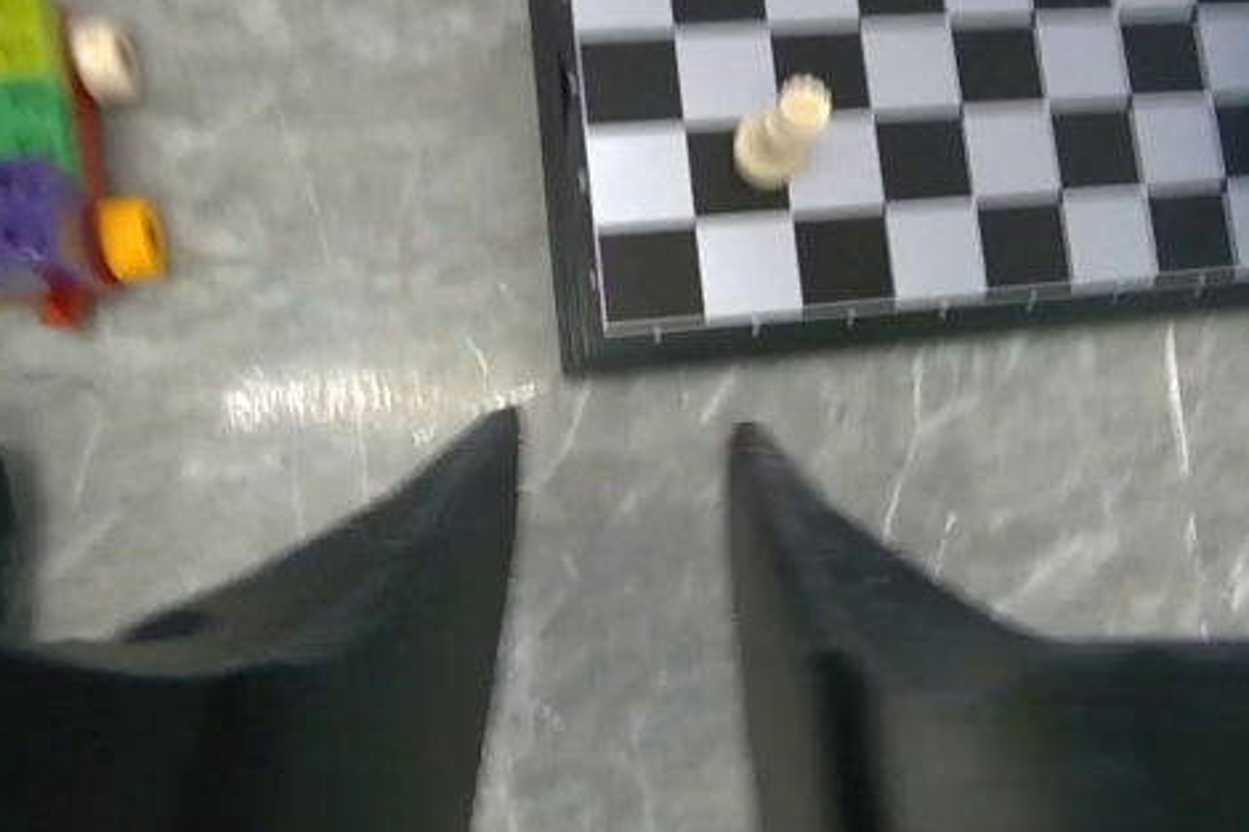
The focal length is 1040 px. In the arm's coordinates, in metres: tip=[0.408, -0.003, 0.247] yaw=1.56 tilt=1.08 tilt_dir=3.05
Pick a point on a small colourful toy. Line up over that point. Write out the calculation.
Small colourful toy: at (19, 78)
Where the gripper would land: (550, 479)
Gap right in the picture ≈ -0.169 m
Gap up in the picture ≈ 0.116 m
Picture right, in the arm's axes = (cos(yaw), sin(yaw)) = (cos(1.56), sin(1.56)) = (0.011, 1.000)
Picture up, in the arm's axes = (-sin(yaw), cos(yaw)) = (-1.000, 0.011)
Move = gap right · picture right + gap up · picture up = -0.169 · (0.011, 1.000) + 0.116 · (-1.000, 0.011) = (-0.118, -0.168) m
Target = tip + move = (0.408, -0.003) + (-0.118, -0.168) = (0.290, -0.171) m
Length of the move = √((-0.118)² + (-0.168)²) = 0.205 m
Lined up before the move (within 0.02 m)? 0.205 ≥ 0.02, so no
